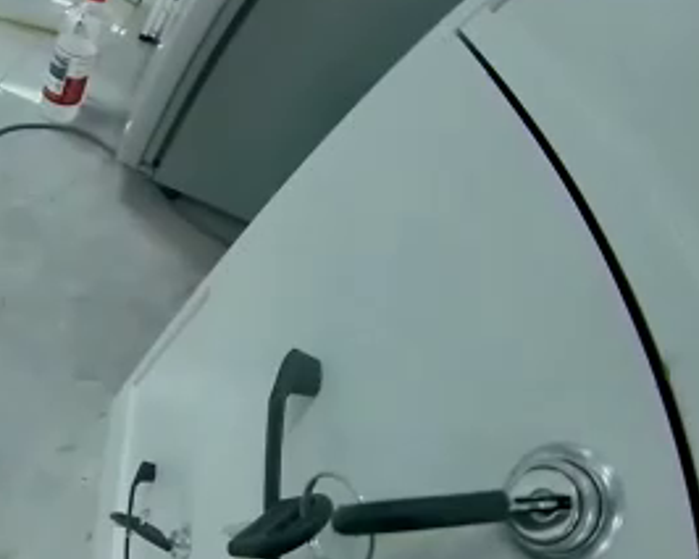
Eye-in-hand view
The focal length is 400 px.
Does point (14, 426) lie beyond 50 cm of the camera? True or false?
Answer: False
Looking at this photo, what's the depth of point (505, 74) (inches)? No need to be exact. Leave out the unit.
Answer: 5
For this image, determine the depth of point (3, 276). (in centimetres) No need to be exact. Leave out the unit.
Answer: 37
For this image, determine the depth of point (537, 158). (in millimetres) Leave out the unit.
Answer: 100
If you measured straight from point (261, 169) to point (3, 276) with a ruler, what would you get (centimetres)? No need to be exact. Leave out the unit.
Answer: 39
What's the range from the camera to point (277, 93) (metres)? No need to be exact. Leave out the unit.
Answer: 0.51
